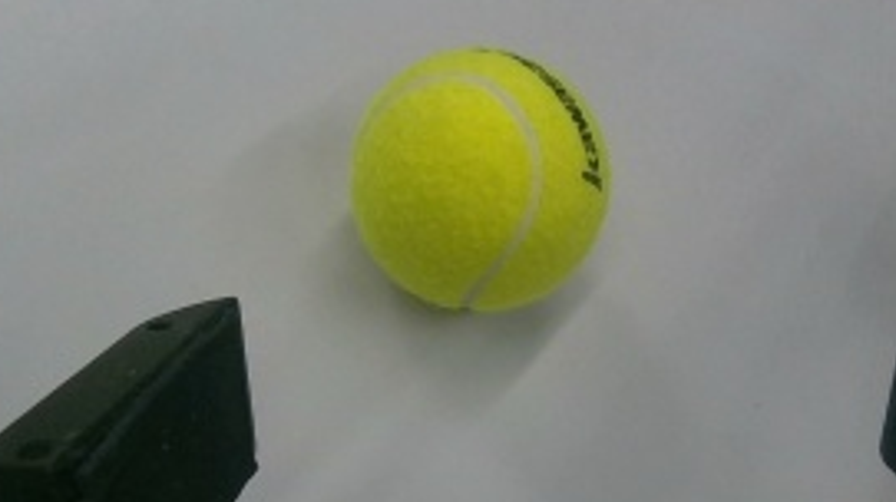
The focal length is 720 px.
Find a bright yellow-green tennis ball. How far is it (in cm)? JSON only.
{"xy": [481, 163], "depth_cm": 15.7}
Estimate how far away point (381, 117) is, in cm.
16.8
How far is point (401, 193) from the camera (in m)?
0.16
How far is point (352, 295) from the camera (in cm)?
20.2
